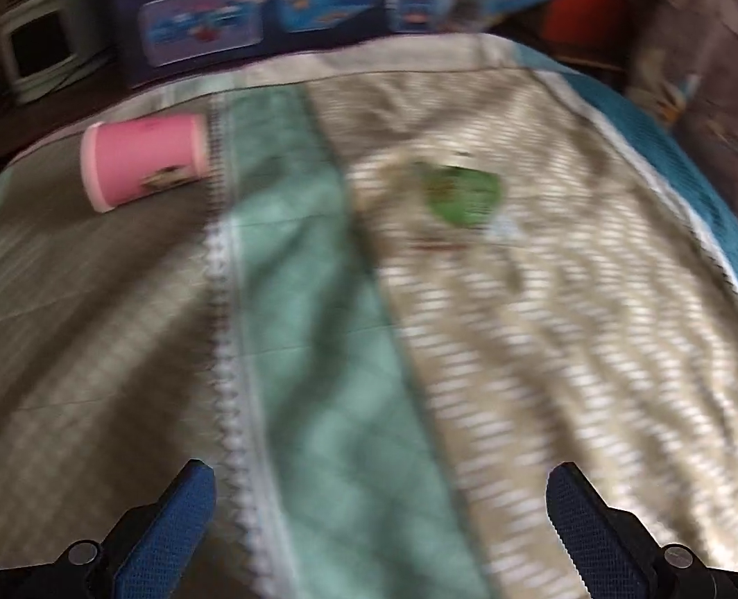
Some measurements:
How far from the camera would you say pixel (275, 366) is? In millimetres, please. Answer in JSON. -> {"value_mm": 206}
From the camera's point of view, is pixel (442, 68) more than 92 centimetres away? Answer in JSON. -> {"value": false}
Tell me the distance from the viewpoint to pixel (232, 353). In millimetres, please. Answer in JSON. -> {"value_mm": 208}
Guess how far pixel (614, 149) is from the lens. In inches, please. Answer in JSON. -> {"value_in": 14.1}
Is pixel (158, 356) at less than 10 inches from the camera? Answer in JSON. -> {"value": true}
